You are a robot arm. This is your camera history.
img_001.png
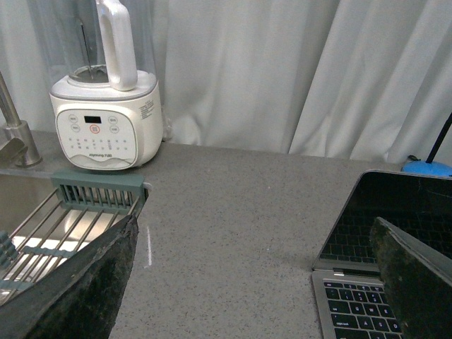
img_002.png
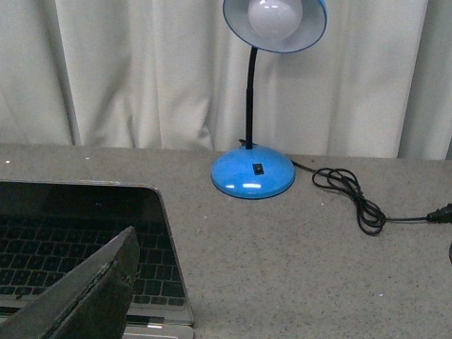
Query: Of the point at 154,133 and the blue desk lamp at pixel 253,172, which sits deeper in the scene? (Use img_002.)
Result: The point at 154,133 is the more distant one.
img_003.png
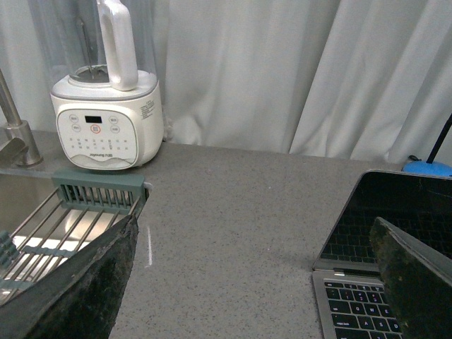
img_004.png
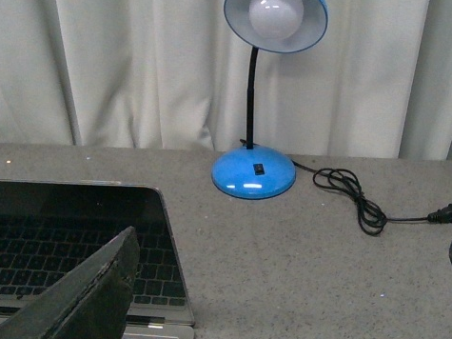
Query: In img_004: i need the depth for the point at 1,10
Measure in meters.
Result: That's 0.609 m.
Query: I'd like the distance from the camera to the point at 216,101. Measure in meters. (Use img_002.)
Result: Approximately 0.672 m.
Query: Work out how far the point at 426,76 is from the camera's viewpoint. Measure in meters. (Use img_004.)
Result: 0.608 m, roughly.
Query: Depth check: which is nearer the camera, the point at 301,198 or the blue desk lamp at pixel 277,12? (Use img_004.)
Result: Pretty sure it's the blue desk lamp at pixel 277,12.
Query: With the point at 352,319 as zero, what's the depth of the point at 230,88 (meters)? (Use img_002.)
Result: The point at 230,88 is farther by 0.245 m.
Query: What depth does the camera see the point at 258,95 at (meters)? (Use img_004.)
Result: I'd say 0.634 m.
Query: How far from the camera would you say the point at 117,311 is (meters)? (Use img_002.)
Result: About 0.090 m from the camera.
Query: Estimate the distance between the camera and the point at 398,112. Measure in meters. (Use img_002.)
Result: It's about 0.623 m away.
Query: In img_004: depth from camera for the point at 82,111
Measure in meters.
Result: Estimated at 0.704 m.
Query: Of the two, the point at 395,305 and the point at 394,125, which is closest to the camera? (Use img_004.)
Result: The point at 395,305, I think.
